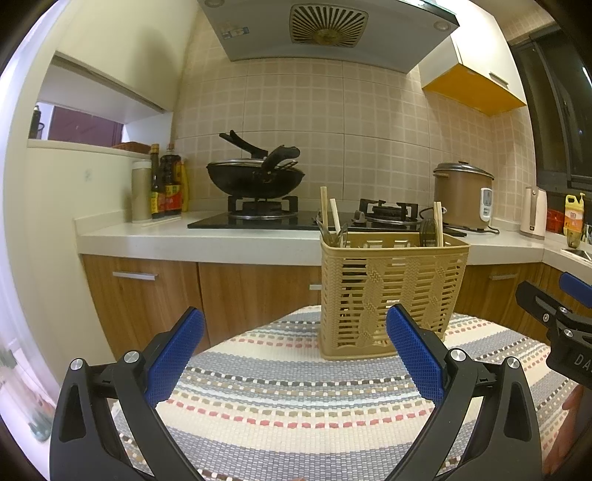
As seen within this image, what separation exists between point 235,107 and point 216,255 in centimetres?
81.1

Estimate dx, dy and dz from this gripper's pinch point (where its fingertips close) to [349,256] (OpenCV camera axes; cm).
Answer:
(5.3, -2.3, 8.7)

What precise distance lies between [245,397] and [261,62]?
1.215 meters

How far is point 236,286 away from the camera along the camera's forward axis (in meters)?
0.444

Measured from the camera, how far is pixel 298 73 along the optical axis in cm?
84.0

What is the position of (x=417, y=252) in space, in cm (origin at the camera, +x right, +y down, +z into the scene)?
(12.7, 0.8, 21.4)

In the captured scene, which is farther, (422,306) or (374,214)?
(374,214)

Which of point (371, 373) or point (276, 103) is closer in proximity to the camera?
point (371, 373)

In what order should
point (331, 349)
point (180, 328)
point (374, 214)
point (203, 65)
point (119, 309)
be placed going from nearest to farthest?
point (180, 328), point (331, 349), point (119, 309), point (374, 214), point (203, 65)

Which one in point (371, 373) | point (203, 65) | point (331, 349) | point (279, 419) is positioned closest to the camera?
point (279, 419)

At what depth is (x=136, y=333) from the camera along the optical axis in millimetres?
476

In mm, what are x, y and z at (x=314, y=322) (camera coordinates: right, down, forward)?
(29, 121, 342)

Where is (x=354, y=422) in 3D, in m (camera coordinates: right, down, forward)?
(0.056, 0.169, 0.163)

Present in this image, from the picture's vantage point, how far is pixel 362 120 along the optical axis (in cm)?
89.5

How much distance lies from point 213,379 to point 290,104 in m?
1.030

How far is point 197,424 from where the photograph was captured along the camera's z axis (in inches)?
6.03

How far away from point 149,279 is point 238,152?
2.310 feet

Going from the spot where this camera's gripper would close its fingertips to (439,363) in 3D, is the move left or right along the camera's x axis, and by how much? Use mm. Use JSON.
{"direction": "right", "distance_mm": 49}

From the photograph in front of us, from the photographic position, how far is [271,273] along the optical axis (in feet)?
1.420

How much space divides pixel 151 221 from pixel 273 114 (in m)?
0.681

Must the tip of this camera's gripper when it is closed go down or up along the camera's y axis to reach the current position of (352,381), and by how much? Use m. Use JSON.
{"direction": "down", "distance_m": 0.119}

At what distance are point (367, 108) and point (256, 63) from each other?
575mm

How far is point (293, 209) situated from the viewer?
71.7cm

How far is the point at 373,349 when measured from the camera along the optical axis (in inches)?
9.86

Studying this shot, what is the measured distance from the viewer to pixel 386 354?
25.0 cm

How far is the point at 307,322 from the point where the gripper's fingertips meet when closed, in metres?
0.229
